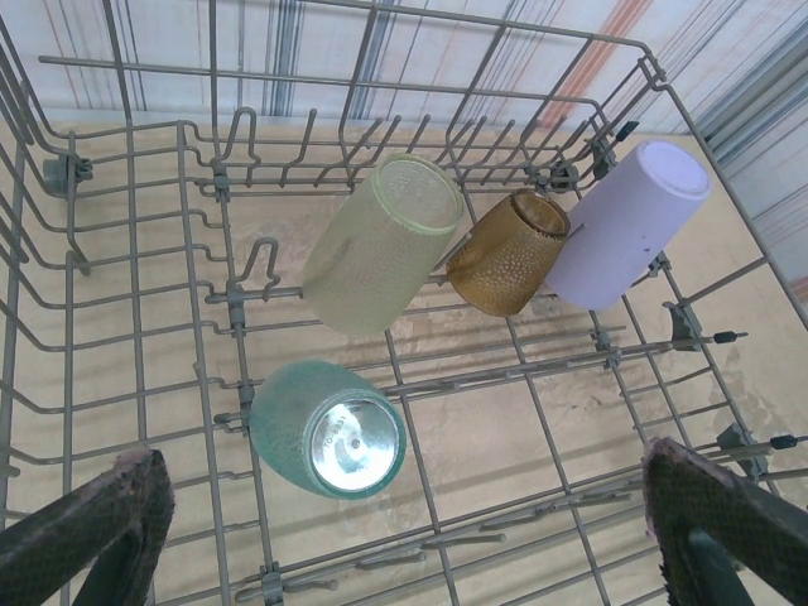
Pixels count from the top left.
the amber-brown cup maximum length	9 centimeters.
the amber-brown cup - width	6 centimeters.
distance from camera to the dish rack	36 centimeters.
